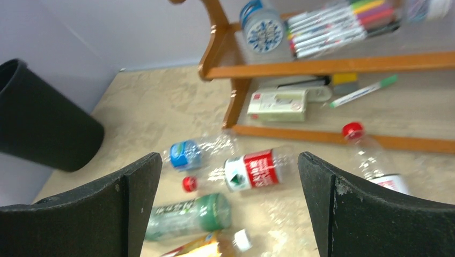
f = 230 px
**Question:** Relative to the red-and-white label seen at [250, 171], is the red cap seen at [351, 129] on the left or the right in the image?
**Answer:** right

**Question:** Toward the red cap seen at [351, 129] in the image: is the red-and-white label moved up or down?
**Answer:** up

